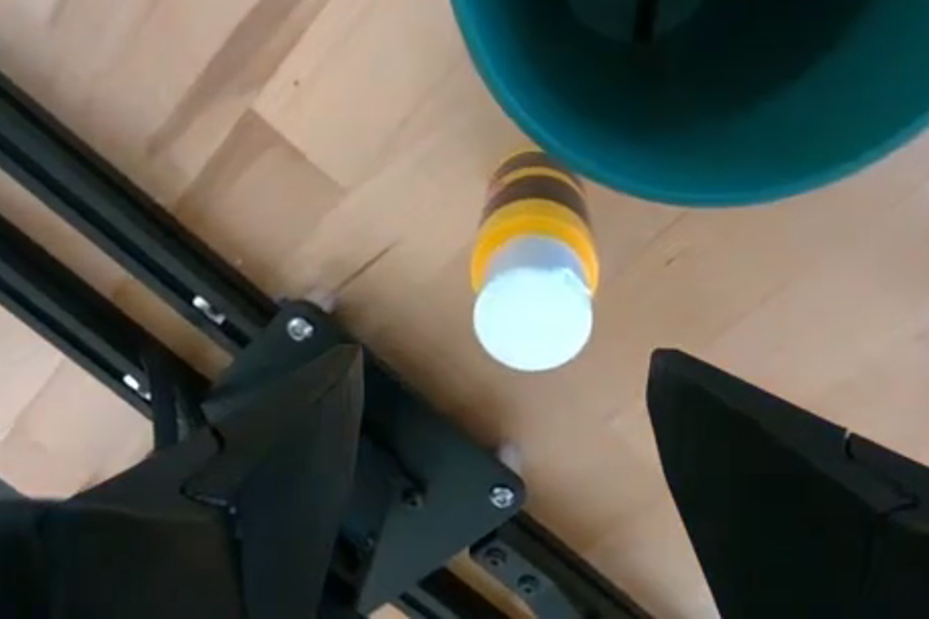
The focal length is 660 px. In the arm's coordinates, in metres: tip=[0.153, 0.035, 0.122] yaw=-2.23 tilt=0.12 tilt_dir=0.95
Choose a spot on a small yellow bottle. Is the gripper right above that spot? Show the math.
Small yellow bottle: pixel (533, 268)
Going straight down, the gripper lands at: (511, 284)
Offset right in the picture ≈ 0.005 m
Offset up in the picture ≈ 0.002 m
Picture right, in the arm's axes = (cos(yaw), sin(yaw)) = (cos(-2.23), sin(-2.23)) = (-0.612, -0.790)
Picture up, in the arm's axes = (-sin(yaw), cos(yaw)) = (0.790, -0.612)
Move = offset right × picture right + offset up × picture up = 0.005 × (-0.612, -0.790) + 0.002 × (0.790, -0.612) = (-0.001, -0.005) m
Target = tip + move = (0.153, 0.035) + (-0.001, -0.005) = (0.152, 0.030) m
Distance to move = √((-0.001)² + (-0.005)²) = 0.005 m
Lined up (within 0.02 m)? 0.005 < 0.02, so yes
